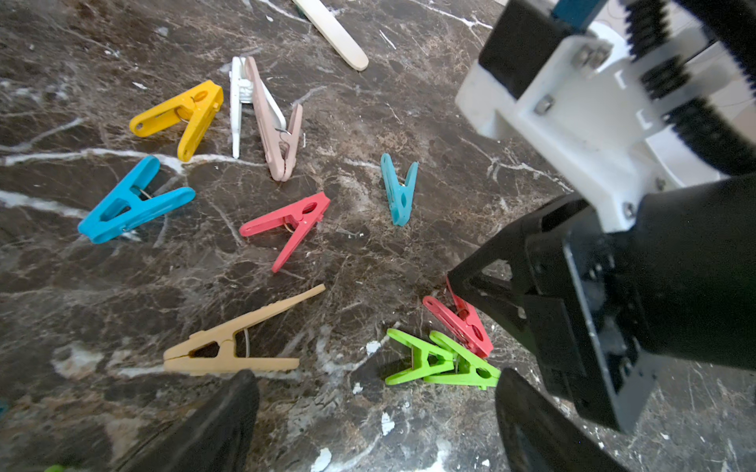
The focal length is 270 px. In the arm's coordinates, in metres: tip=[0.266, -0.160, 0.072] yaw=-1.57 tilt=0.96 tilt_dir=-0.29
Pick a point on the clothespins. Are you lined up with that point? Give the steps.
Clothespins: pixel (300, 222)
Where the gripper would land if it went straight down: (330, 378)
Gap right in the picture ≈ -0.028 m
Gap up in the picture ≈ 0.081 m
Picture right, in the arm's axes = (cos(yaw), sin(yaw)) = (cos(-1.57), sin(-1.57)) = (0.001, -1.000)
Picture up, in the arm's axes = (-sin(yaw), cos(yaw)) = (1.000, 0.001)
Move = gap right × picture right + gap up × picture up = -0.028 × (0.001, -1.000) + 0.081 × (1.000, 0.001) = (0.081, 0.028) m
Target = tip + move = (0.266, -0.160) + (0.081, 0.028) = (0.347, -0.132) m
Distance to move = √(0.081² + 0.028²) = 0.086 m
Lined up (within 0.02 m)? 0.086 ≥ 0.02, so no
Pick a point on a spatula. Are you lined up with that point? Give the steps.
Spatula: pixel (335, 35)
Where the gripper would land if it went straight down: (330, 378)
Gap right in the picture ≈ -0.018 m
Gap up in the picture ≈ 0.270 m
Picture right, in the arm's axes = (cos(yaw), sin(yaw)) = (cos(-1.57), sin(-1.57)) = (0.001, -1.000)
Picture up, in the arm's axes = (-sin(yaw), cos(yaw)) = (1.000, 0.001)
Move = gap right × picture right + gap up × picture up = -0.018 × (0.001, -1.000) + 0.270 × (1.000, 0.001) = (0.270, 0.018) m
Target = tip + move = (0.266, -0.160) + (0.270, 0.018) = (0.536, -0.142) m
Distance to move = √(0.270² + 0.018²) = 0.271 m
Lined up (within 0.02 m)? 0.271 ≥ 0.02, so no
